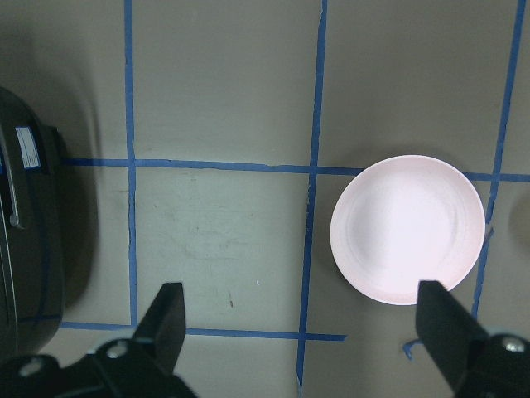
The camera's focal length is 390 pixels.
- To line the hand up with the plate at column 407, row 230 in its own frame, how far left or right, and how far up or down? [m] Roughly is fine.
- 0.16 metres right, then 0.08 metres down.
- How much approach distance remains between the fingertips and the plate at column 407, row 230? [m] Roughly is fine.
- Roughly 0.35 metres.
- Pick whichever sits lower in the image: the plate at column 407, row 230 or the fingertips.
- The fingertips.
